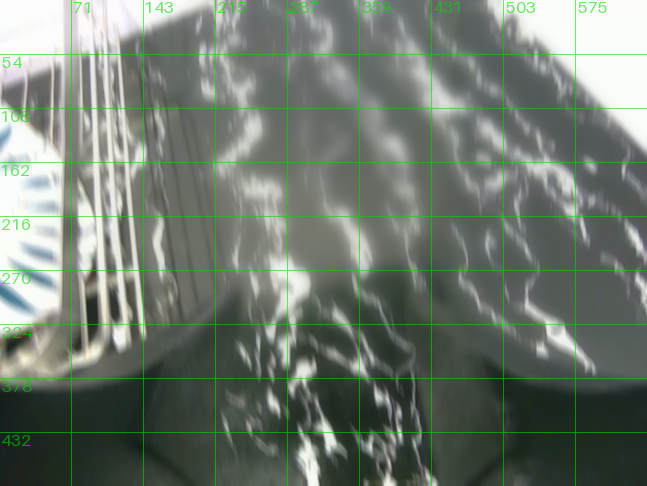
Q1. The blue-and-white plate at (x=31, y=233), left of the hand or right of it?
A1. left

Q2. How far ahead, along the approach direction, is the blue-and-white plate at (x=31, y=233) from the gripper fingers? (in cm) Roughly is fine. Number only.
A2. 10

